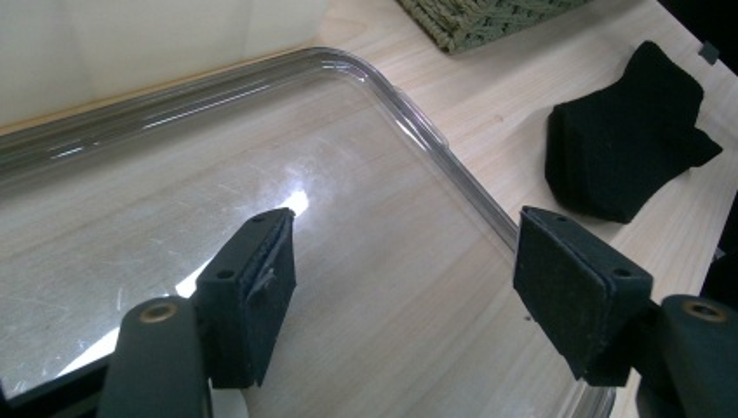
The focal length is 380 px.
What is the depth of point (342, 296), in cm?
13.7
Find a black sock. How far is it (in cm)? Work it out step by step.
Position in the image: (627, 148)
Endpoints: (591, 93), (661, 185)
Size in the image = √((661 − 591)² + (185 − 93)²) = 116 px
Physical size ≈ 7.7 cm
Distance = focal length × physical size / size in the image = 380 × 7.7 / 116 = 25.2 cm
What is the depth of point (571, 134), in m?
0.20
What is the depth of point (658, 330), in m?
0.06
